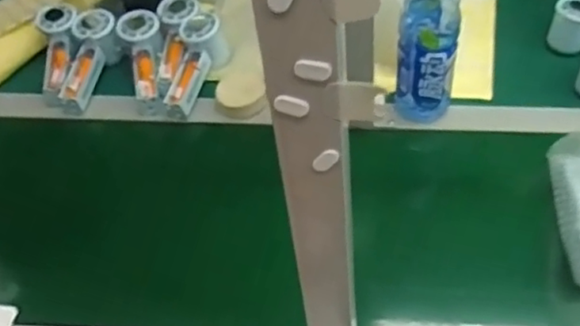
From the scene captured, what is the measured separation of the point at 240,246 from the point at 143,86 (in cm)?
28.0

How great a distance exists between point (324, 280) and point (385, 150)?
0.453 m

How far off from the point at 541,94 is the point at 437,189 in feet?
0.719

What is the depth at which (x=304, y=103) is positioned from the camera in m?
0.329

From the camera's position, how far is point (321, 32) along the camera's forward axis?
294 millimetres

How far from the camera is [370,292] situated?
997 millimetres

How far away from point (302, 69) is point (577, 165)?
0.490 metres

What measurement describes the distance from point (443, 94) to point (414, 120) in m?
0.052

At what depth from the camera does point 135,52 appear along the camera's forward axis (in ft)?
2.946

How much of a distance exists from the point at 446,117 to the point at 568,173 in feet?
0.626

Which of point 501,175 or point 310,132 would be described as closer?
point 310,132

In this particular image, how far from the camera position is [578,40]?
33.13 inches

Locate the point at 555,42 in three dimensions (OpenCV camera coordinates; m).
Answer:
(0.375, -0.168, 0.863)

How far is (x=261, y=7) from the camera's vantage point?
28.7 centimetres

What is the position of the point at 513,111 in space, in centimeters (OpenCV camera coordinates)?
(29.5, -6.7, 80.3)

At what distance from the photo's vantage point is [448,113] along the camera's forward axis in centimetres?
81.9

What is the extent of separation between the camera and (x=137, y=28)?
35.72 inches

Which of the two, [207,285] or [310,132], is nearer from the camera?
[310,132]

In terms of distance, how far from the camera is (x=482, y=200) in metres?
0.942

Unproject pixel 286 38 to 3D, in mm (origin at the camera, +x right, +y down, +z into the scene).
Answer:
(0, -57, 298)

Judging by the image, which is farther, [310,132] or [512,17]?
[512,17]
